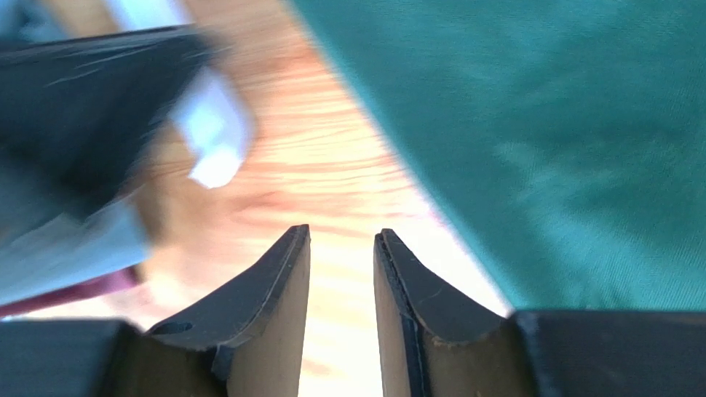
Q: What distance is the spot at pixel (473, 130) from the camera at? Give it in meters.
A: It's roughly 0.180 m from the lens.
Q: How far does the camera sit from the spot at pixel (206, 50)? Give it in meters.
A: 0.171 m from the camera.
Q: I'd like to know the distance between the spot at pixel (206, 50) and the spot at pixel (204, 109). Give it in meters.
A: About 0.079 m apart.
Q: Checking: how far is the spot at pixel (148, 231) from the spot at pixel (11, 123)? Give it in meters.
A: I get 0.220 m.
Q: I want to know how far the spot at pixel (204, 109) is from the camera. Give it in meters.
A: 0.246 m, roughly.
